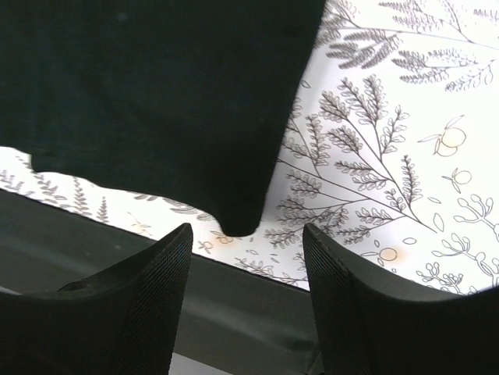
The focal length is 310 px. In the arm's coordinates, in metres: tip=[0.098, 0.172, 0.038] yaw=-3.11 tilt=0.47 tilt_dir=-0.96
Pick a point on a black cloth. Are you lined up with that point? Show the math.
Black cloth: pixel (158, 98)
Where the gripper would land: (260, 204)
Gap right in the picture ~ -0.052 m
Gap up in the picture ~ 0.057 m
Picture right, in the arm's axes = (cos(yaw), sin(yaw)) = (cos(-3.11), sin(-3.11)) = (-1.000, -0.032)
Picture up, in the arm's axes = (-sin(yaw), cos(yaw)) = (0.032, -1.000)
Move = gap right * picture right + gap up * picture up = -0.052 * (-1.000, -0.032) + 0.057 * (0.032, -1.000) = (0.054, -0.055) m
Goal = tip + move = (0.098, 0.172) + (0.054, -0.055) = (0.152, 0.117) m
Distance to move = sqrt(0.054**2 + (-0.055)**2) = 0.077 m
Lined up (within 0.02 m)? 0.077 >= 0.02, so no
